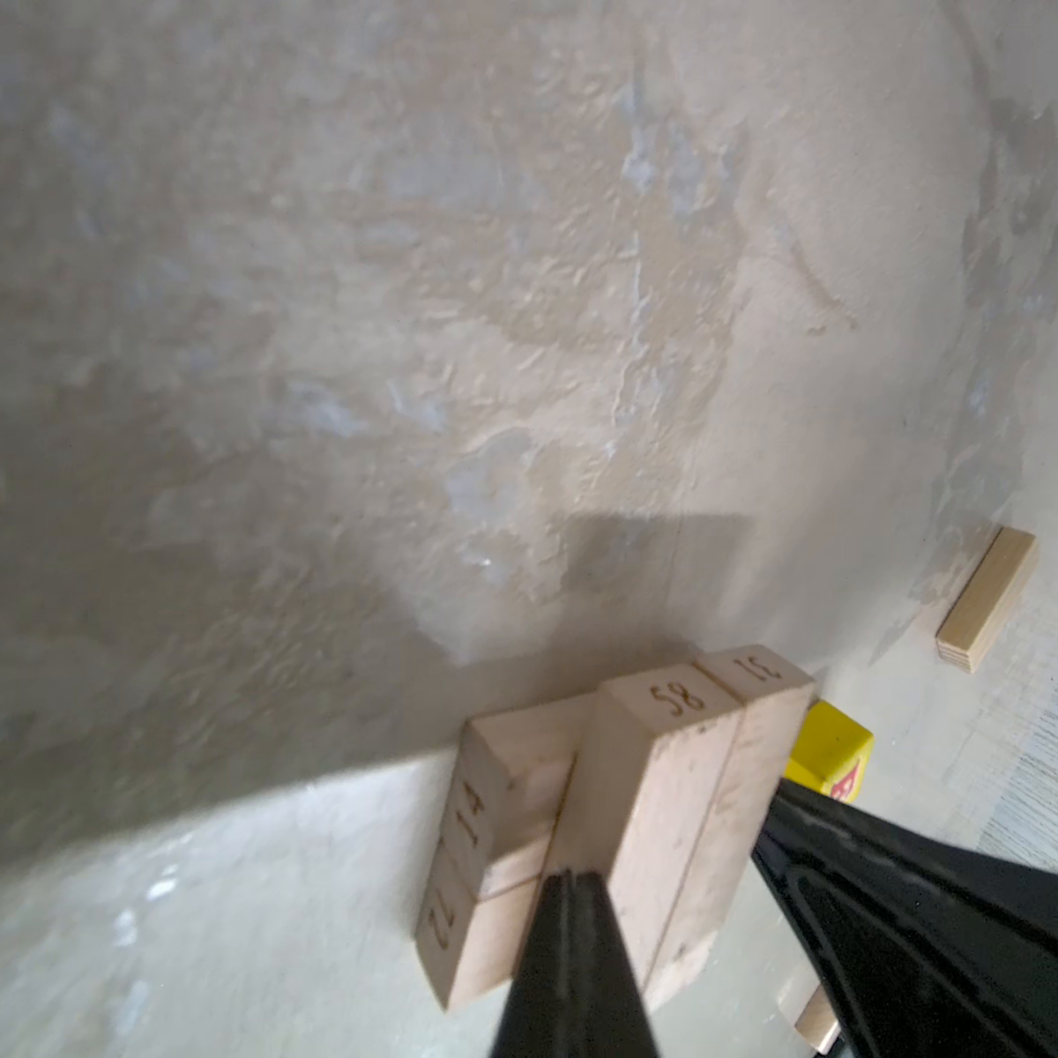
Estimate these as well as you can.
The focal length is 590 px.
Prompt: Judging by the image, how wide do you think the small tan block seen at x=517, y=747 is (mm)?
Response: 19 mm

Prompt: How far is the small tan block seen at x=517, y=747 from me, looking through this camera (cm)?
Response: 10 cm

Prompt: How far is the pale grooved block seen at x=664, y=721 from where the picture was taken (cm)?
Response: 10 cm

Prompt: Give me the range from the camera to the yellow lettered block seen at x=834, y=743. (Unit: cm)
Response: 19 cm

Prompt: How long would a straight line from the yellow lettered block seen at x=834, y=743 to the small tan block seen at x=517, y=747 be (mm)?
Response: 132 mm

